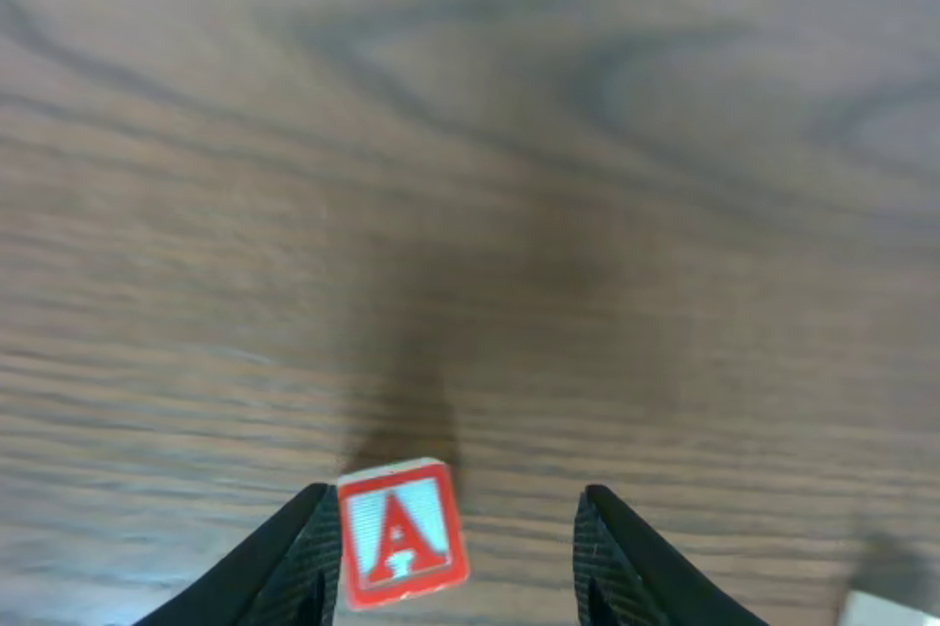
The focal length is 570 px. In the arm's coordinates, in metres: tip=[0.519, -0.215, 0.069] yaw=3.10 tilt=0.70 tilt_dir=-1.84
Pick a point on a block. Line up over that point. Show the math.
Block: pixel (399, 534)
Going straight down, the gripper lands at: (416, 490)
Gap right in the image: about -0.004 m
Gap up in the image: about -0.010 m
Image right, in the arm's axes = (cos(yaw), sin(yaw)) = (cos(3.10), sin(3.10)) = (-0.999, 0.042)
Image up, in the arm's axes = (-sin(yaw), cos(yaw)) = (-0.042, -0.999)
Move = gap right * image right + gap up * image up = -0.004 * (-0.999, 0.042) + (-0.010) * (-0.042, -0.999) = (0.004, 0.010) m
New position = tip + move = (0.519, -0.215) + (0.004, 0.010) = (0.523, -0.205) m
Distance to move = sqrt(0.004^2 + 0.010^2) = 0.011 m
Lined up before the move (within 0.02 m)? 0.011 < 0.02, so yes
